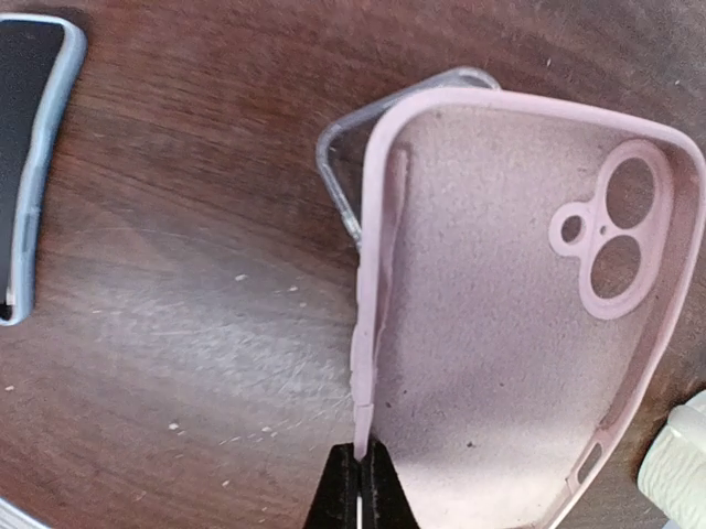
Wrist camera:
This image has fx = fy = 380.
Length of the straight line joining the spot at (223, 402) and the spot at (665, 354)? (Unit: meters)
0.257 m
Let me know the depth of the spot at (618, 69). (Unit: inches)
5.4 in
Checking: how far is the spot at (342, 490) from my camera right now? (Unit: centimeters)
6.9 cm
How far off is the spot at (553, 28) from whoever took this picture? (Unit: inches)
5.1 in
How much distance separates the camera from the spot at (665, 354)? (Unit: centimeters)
17.6 cm
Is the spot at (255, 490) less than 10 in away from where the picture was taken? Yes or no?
Yes
